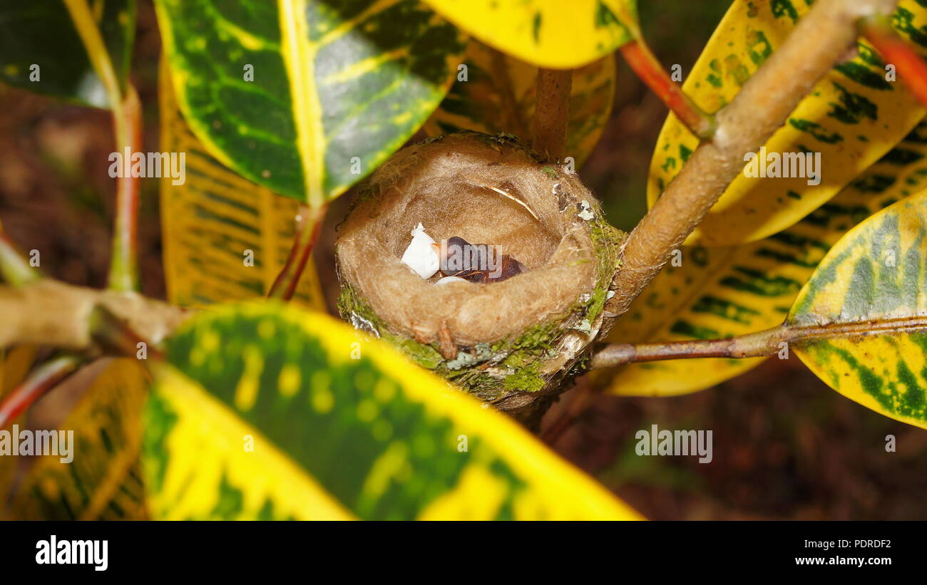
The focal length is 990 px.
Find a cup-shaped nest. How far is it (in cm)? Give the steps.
Location: (490, 313)
Edges: (360, 191), (596, 333)
Size in the image = sqrt((596 - 360)^2 + (333 - 191)^2) = 275 px
Physical size: about 4.4 cm
Distance = focal length * physical size / size in the image = 990 * 4.4 / 275 = 15.8 cm
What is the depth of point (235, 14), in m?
0.127
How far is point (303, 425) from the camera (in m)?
0.098
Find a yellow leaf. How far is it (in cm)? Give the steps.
Location: (221, 225)
Edges: (161, 62), (262, 296)
Size in the image = sqrt((262 - 161)^2 + (296 - 62)^2) = 255 px
Physical size: about 4.6 cm
Distance = focal length * physical size / size in the image = 990 * 4.6 / 255 = 17.9 cm
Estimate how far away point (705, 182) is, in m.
0.118
